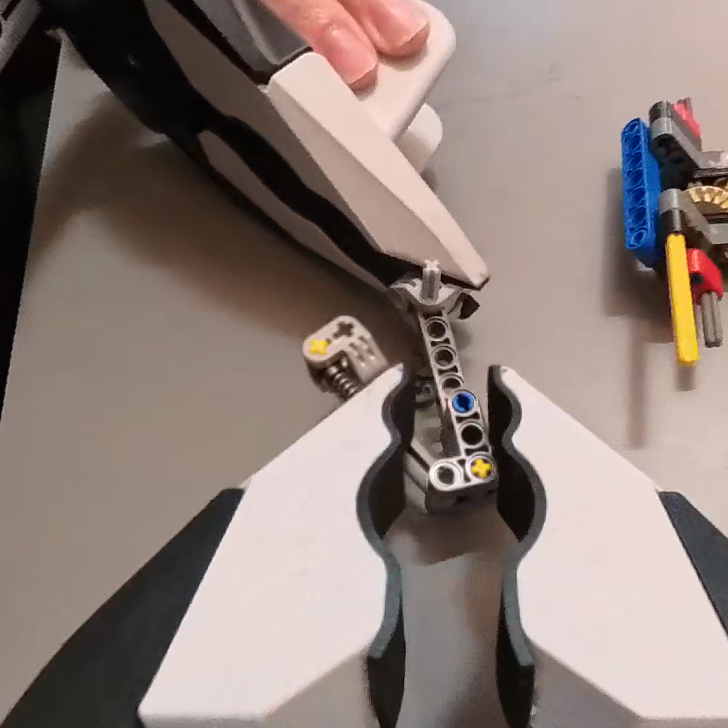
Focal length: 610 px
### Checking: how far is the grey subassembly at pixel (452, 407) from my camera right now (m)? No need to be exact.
0.14 metres

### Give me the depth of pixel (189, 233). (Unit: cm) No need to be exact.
23 centimetres

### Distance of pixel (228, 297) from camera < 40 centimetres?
Yep

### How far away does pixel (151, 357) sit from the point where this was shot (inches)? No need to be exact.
8 inches

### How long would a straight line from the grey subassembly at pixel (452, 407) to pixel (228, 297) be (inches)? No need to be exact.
4 inches

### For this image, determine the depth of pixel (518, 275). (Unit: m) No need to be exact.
0.19 metres

